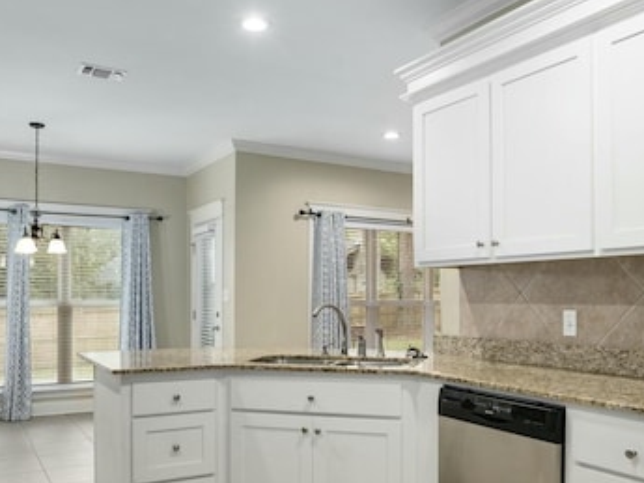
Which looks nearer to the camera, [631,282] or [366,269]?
[631,282]

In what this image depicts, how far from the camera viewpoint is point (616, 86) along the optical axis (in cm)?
233

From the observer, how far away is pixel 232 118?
17.3ft

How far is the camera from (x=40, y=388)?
6.49 m

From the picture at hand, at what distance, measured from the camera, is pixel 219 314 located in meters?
6.21

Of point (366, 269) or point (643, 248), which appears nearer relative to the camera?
point (643, 248)

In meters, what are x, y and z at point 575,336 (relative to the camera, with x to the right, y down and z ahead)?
(1.10, 0.41, 2.75)

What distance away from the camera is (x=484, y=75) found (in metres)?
2.89

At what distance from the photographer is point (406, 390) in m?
2.69

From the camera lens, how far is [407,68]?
326 centimetres

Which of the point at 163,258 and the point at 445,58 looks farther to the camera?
the point at 163,258

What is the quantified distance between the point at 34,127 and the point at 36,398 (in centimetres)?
265

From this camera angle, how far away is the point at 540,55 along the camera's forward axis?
2.64 meters

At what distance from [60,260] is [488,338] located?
16.5ft

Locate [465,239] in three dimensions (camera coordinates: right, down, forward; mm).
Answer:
(648, -4, 2927)

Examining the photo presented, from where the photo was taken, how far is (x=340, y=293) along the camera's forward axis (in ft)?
20.5

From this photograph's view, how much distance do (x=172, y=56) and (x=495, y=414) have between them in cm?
286

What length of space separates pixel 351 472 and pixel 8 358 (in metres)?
4.69

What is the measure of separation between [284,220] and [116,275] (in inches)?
82.0

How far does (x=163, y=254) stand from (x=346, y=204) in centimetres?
207

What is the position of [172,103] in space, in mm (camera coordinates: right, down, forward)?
(-1077, -987, 4920)

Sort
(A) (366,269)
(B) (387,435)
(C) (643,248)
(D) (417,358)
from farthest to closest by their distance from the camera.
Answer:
(A) (366,269)
(D) (417,358)
(B) (387,435)
(C) (643,248)

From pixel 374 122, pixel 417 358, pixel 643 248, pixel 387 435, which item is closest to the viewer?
pixel 643 248
